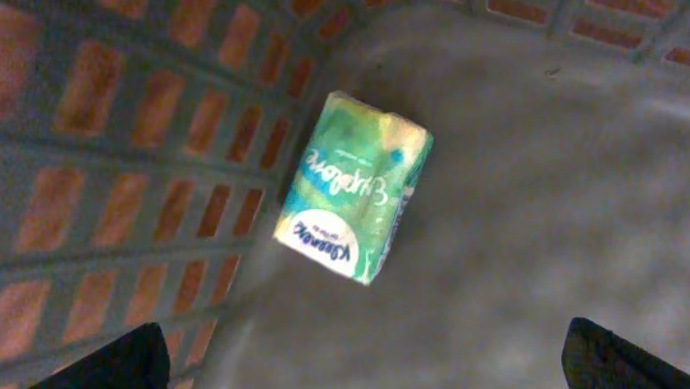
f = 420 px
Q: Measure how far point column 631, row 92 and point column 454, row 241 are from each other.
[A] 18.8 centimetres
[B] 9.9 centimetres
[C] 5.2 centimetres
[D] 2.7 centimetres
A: B
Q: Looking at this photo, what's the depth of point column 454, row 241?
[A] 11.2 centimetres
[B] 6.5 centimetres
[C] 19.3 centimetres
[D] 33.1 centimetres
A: C
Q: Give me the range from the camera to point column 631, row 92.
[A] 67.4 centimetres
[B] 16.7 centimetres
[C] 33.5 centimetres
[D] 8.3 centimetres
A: B
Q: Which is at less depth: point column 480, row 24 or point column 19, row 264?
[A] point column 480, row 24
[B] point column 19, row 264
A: B
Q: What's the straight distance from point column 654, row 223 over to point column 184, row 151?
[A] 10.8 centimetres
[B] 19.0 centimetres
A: B
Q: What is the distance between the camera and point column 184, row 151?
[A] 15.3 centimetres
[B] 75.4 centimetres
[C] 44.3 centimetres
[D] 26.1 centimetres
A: A
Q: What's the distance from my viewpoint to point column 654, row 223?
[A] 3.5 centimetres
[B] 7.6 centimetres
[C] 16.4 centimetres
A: C
